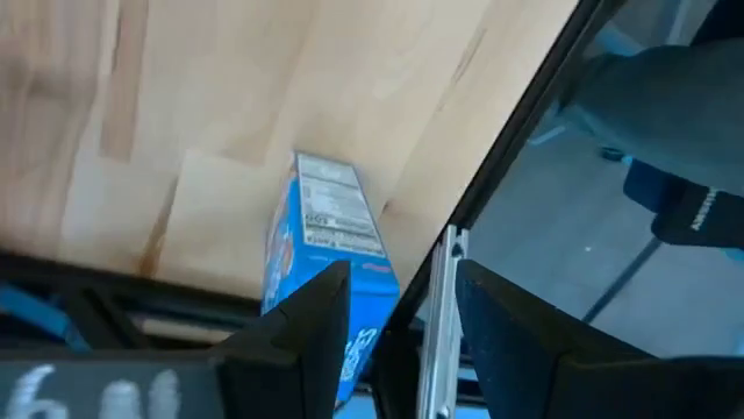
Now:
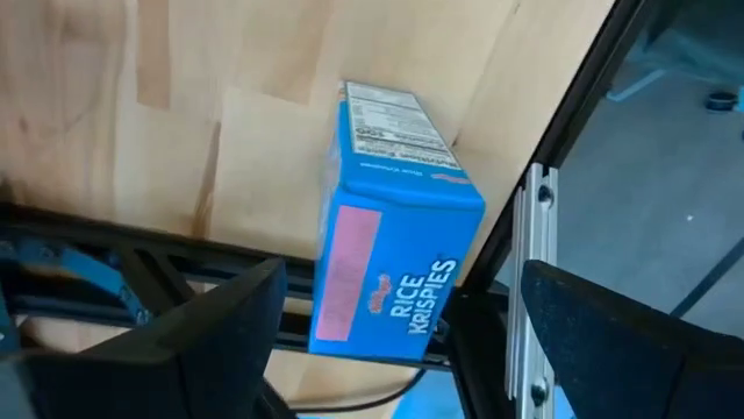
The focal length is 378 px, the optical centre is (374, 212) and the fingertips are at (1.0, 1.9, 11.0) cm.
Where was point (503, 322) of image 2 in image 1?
[419, 356]
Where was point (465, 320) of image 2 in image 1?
[388, 355]
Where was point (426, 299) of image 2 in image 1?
[353, 356]
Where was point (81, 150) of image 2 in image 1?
[33, 194]
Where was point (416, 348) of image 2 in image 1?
[345, 392]
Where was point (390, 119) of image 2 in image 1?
[332, 202]
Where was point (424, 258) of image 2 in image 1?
[353, 329]
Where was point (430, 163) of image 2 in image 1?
[362, 252]
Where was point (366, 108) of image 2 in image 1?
[314, 190]
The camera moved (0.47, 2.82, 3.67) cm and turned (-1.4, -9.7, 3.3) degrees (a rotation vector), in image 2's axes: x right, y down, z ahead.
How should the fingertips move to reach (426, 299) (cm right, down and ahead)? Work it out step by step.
In image 1: (353, 356)
Lens distortion: small
Corrected for the turn = (353, 356) rotated by (1.4, 9.7, -3.3) degrees = (425, 346)
Parallax in y = 346 - 299 = 47 px
Pixels from centre = 346 - 212 = 134 px
Depth = (focal length * move down - pixels from centre * move ahead) / parallax = (378 * 2.82 - 134 * 3.67) / 47 = (1065.96 - 491.78) / 47 = 574.18 / 47 = 12.2 cm
Right of the camera = (x - centre x) * depth / focal length = (426 - 374) * 12.2 / 378 = 1.7 cm
Down from the camera = (y - centre y) * depth / focal length = (299 - 212) * 12.2 / 378 = 2.8 cm
From the fingertips = (right, down, depth) - fingertips = (1.7, 2.8, 12.2) - (1.0, 1.9, 11.0) = (0.7, 0.9, 1.2) cm
Between the fingers? maybe
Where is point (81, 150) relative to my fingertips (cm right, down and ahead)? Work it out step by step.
In image 1: (33, 194)
Lens distortion: small
Corrected for the turn = (33, 194) rotated by (1.4, 9.7, -3.3) degrees = (134, 203)
Parallax in x = 134 - 81 = 53 px
Pixels from centre = 134 - 374 = -240 px
Depth = (focal length * move right - pixels from centre * move ahead) / parallax = (378 * 0.47 - (-240) * 3.67) / 53 = (177.66 - (-880.8)) / 53 = 1058.46 / 53 = 20.0 cm
Right of the camera ~ -15.7 cm
Down from the camera ~ -3.3 cm
From the fingertips = (right, down, depth) - fingertips = (-15.7, -3.3, 20.0) - (1.0, 1.9, 11.0) = (-16.7, -5.2, 9.0) cm
Between the fingers? no
